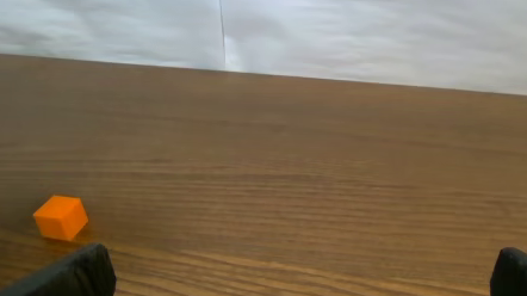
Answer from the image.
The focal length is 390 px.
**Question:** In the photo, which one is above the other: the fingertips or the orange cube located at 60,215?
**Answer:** The orange cube located at 60,215.

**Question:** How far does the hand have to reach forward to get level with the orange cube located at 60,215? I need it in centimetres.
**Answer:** 18 cm forward.

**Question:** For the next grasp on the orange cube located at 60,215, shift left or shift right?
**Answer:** left

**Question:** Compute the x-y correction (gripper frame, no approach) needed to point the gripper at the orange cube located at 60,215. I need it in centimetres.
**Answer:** 20 cm left; 13 cm down.

